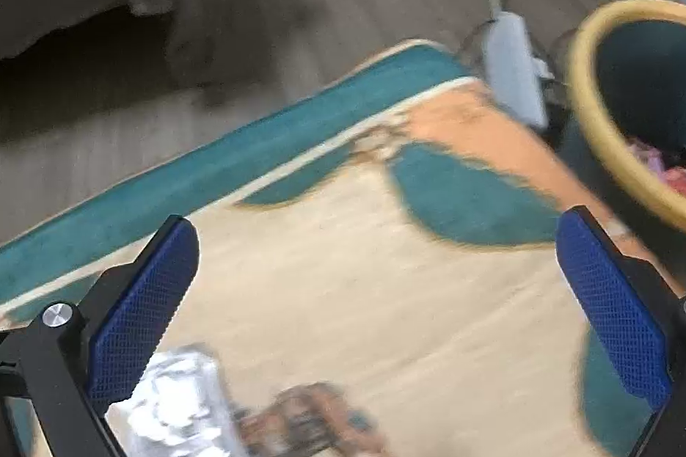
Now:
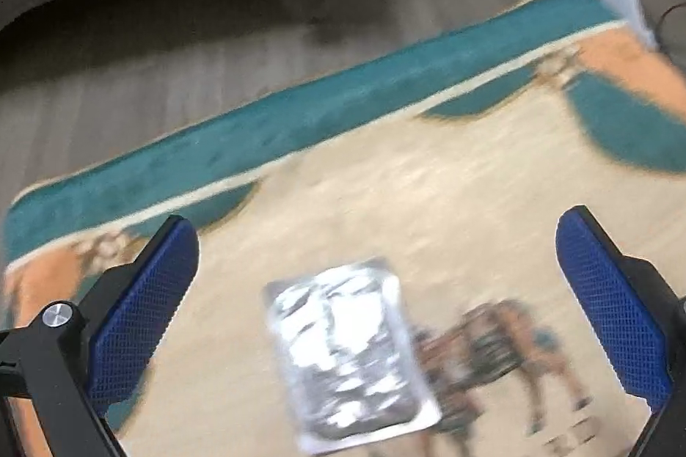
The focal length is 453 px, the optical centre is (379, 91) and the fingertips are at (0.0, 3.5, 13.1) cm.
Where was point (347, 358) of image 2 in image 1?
[173, 431]
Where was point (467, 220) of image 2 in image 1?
[281, 305]
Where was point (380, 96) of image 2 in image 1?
[201, 187]
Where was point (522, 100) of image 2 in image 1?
[341, 180]
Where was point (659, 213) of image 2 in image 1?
[493, 288]
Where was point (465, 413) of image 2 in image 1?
out of view
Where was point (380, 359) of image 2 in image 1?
[202, 433]
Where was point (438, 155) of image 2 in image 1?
[255, 241]
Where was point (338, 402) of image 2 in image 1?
out of view
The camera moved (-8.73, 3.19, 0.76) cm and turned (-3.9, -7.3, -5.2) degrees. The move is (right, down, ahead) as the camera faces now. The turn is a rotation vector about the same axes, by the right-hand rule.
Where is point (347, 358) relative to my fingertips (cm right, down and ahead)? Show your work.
In image 1: (173, 431)
Lens distortion: too large to triangulate
Estimated depth ≈ 19.2 cm
Right of the camera ≈ -1.6 cm
Down from the camera ≈ 13.0 cm
Offset = (right, down, depth) - fingertips = (-1.6, 13.0, 19.2) - (0.0, 3.5, 13.1) = (-1.6, 9.5, 6.1) cm
Between the fingers? no
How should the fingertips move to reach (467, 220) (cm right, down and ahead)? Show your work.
In image 1: (281, 305)
Lens distortion: too large to triangulate
Estimated depth ≈ 24.7 cm
Right of the camera ≈ 5.0 cm
Down from the camera ≈ 7.3 cm
Offset = (right, down, depth) - fingertips = (5.0, 7.3, 24.7) - (0.0, 3.5, 13.1) = (5.0, 3.8, 11.6) cm
Between the fingers? no
